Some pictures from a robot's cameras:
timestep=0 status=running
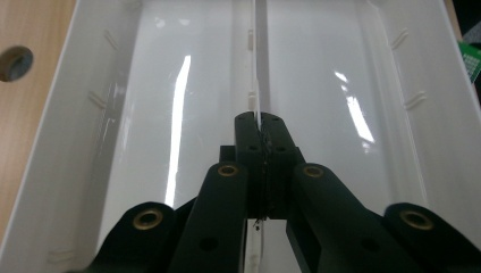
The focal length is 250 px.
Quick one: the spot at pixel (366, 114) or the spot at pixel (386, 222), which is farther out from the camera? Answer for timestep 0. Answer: The spot at pixel (366, 114) is deeper.
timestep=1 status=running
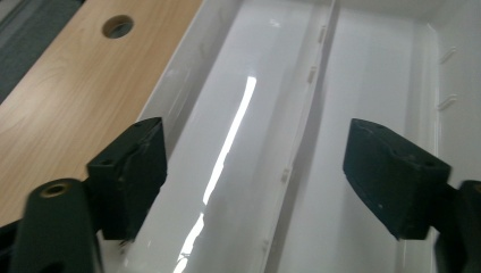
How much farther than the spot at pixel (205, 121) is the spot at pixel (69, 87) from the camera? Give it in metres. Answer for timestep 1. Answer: By about 0.090 meters.
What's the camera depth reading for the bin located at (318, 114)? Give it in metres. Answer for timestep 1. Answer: It's roughly 0.231 meters from the lens.
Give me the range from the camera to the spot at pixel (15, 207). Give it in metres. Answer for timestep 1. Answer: Close to 0.261 meters.
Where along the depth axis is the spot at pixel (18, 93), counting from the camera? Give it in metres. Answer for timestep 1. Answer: 0.324 meters.
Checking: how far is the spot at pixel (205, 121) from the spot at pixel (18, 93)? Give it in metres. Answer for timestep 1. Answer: Best guess: 0.279 meters.
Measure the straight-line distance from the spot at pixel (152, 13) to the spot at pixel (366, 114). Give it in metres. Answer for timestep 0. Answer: Somewhere around 0.207 meters.
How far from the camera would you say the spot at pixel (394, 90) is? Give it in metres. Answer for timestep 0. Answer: Estimated at 0.194 meters.
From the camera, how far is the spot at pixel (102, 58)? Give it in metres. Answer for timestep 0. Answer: About 0.191 meters.
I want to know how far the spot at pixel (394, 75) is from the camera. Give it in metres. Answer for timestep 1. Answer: The spot at pixel (394, 75) sits about 0.243 meters away.
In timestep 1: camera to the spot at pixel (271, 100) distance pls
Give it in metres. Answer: The spot at pixel (271, 100) sits about 0.237 meters away.
